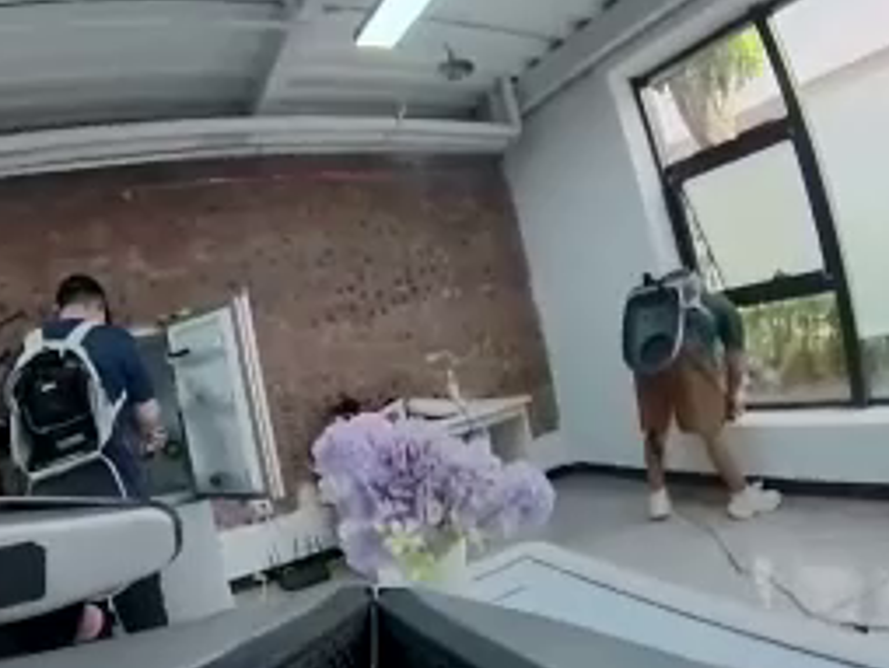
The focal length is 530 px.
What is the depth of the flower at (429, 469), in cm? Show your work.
True span ≈ 9.8 cm
Edges: (412, 418), (458, 554)
Span in the image = √((458 - 412)² + (554 - 418)²) = 144 px
Depth = focal length · true span / span in the image = 530 · 9.8 / 144 = 36.1 cm
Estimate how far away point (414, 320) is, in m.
3.452
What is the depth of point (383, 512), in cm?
33.2
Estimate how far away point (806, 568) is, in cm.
167.6
